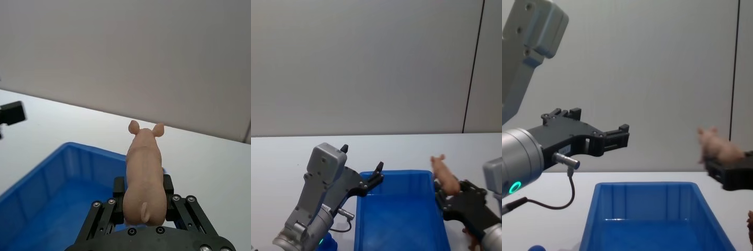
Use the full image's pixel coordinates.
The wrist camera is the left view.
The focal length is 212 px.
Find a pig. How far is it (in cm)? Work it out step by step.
Position in the image: (144, 177)
Edges: (126, 171), (163, 174)
Size in the image = sqrt((163 - 126)**2 + (174 - 171)**2) = 37 px
Actual size ~ 2.6 cm
Depth = focal length * actual size / size in the image = 212 * 2.6 / 37 = 14.9 cm
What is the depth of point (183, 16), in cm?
44.8
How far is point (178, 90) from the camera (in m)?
0.524
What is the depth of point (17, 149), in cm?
45.0
